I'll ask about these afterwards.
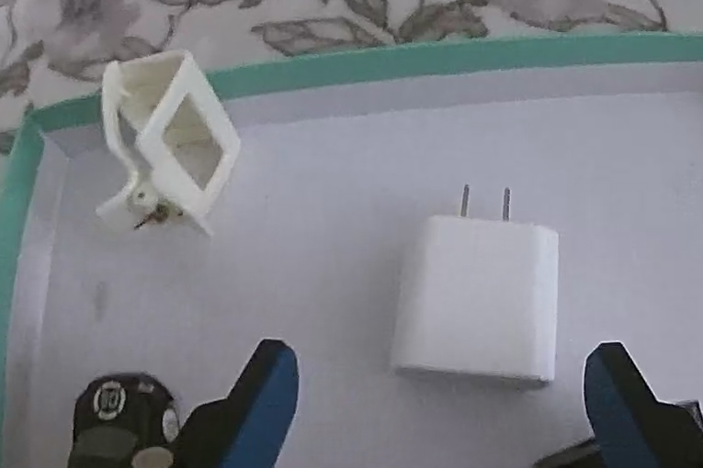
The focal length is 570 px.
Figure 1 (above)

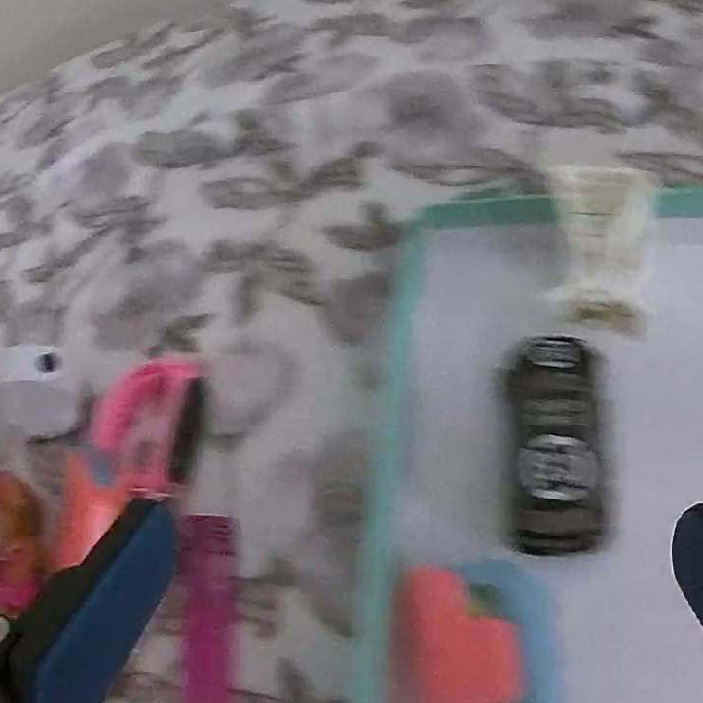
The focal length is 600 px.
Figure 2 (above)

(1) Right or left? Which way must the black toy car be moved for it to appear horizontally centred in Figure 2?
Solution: left
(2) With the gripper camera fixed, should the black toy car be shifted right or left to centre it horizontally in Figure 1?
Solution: right
